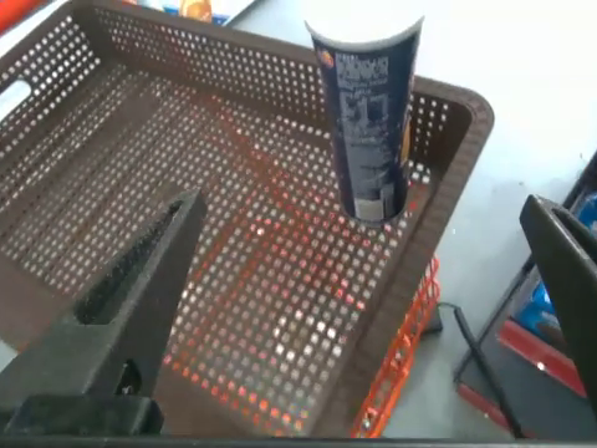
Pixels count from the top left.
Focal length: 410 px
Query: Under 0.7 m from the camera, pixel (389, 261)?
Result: Yes.
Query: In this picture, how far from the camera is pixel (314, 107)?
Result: ~0.444 m.
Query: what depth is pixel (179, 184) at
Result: ~0.469 m.
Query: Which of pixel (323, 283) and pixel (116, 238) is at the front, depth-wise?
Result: Pixel (323, 283).
